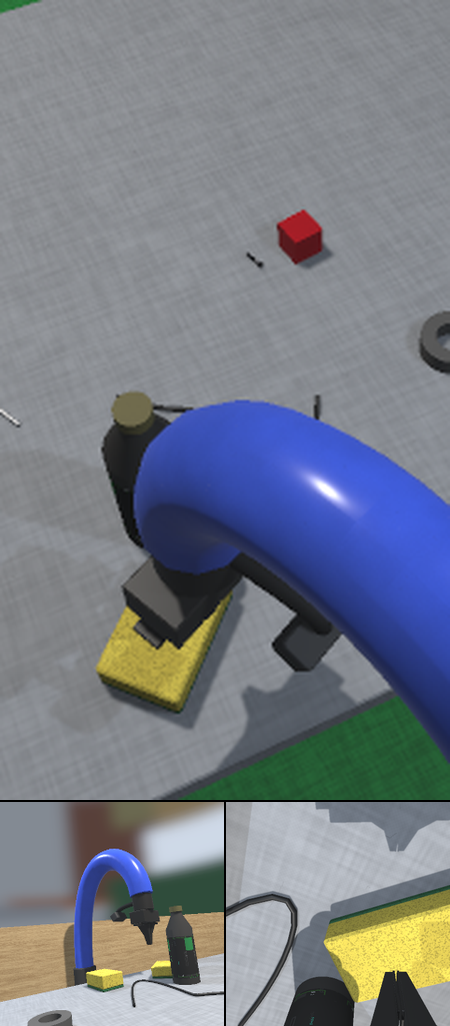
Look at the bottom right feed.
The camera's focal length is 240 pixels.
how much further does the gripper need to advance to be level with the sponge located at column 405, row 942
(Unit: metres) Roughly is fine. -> about 0.06 m
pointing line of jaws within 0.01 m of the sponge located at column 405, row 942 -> no
